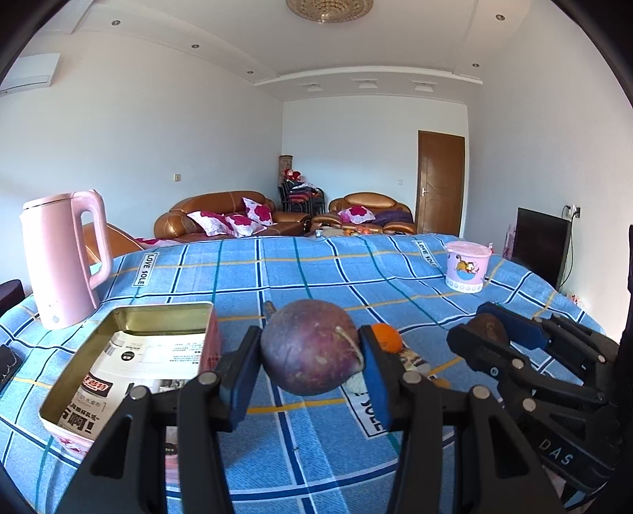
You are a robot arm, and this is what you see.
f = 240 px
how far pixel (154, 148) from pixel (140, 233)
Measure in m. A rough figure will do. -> approx 0.9 metres
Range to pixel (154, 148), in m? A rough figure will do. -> 2.0 metres or so.
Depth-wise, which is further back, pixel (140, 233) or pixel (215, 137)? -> The more distant is pixel (215, 137).
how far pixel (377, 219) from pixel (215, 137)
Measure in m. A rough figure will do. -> It's about 2.6 metres.
